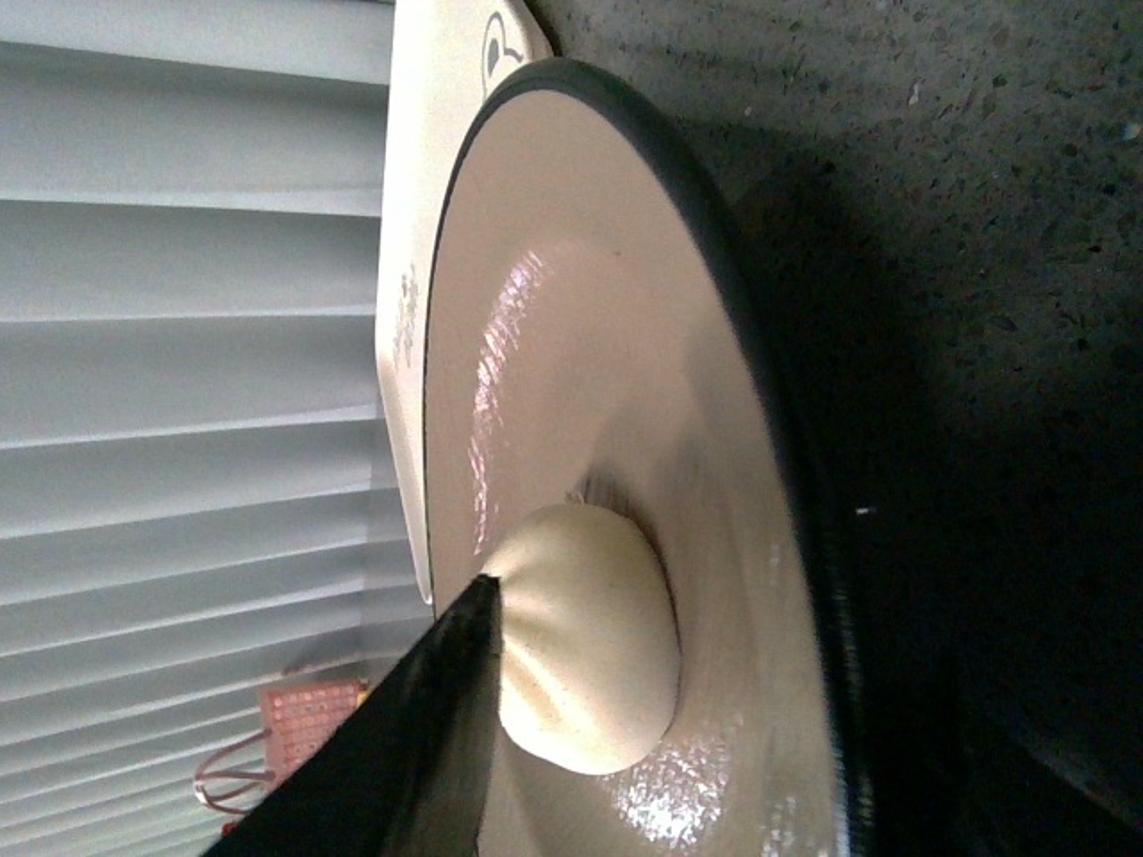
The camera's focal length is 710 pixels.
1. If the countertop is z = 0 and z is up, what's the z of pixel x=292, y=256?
Its height is 2.8 inches.
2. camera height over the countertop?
The camera is at 3.9 inches.
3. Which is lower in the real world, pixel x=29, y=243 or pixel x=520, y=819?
It's pixel x=520, y=819.
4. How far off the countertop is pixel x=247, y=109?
Its height is 3.8 inches.
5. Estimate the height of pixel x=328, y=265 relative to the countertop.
It's 1.6 inches up.
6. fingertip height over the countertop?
I'd estimate 2.1 inches.
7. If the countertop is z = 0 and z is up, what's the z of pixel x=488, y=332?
It's 1.5 inches up.
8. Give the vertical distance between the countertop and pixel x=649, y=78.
Its height is 0.0 inches.
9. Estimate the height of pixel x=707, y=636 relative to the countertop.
It's 1.0 inches up.
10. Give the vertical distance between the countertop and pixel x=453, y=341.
It's 1.7 inches up.
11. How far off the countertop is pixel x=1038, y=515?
Its height is 0.0 inches.
